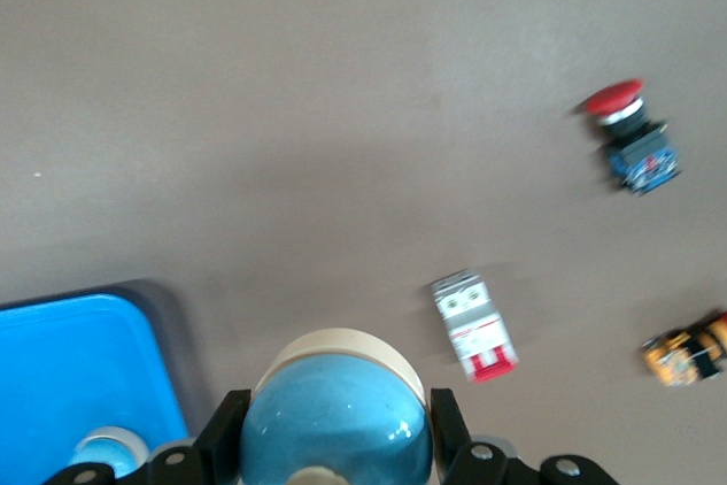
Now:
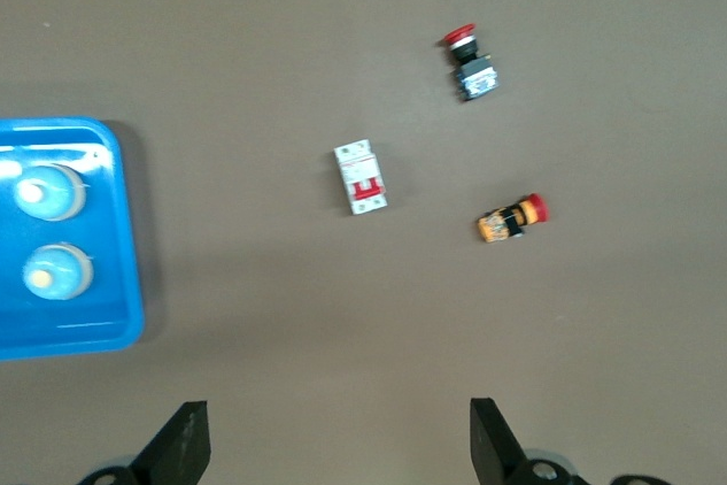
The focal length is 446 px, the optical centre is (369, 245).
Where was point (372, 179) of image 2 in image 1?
[498, 349]
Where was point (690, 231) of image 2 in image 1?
out of view
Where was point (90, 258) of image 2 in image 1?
[143, 438]
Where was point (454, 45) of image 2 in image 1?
[606, 119]
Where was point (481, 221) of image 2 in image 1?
[653, 358]
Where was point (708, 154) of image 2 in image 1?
out of view
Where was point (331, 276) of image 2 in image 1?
hidden
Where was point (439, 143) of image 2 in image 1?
[581, 253]
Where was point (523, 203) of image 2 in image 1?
[715, 327]
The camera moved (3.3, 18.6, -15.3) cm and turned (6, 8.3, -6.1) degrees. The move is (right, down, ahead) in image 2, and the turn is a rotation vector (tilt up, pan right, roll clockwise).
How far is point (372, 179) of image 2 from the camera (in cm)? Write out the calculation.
Same point in image 1: (498, 349)
Lens distortion: small
With the camera's turn undone = (498, 349) rotated by (-6, -8.3, 6.1) degrees = (419, 406)
Parallax in y = 406 − 179 = 227 px
Pixels from centre = 406 − 245 = 161 px
Depth = (focal length × move down − pixels from centre × move ahead) ÷ parallax = (446 × 18.6 − 161 × (-15.3)) ÷ 227 = (8295.6 − (-2463.3)) ÷ 227 = 10758.9 ÷ 227 = 47.4 cm
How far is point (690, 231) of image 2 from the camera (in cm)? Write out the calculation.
Same point in image 1: out of view, so can't triangulate
Depth by eye ≈ 58.8 cm
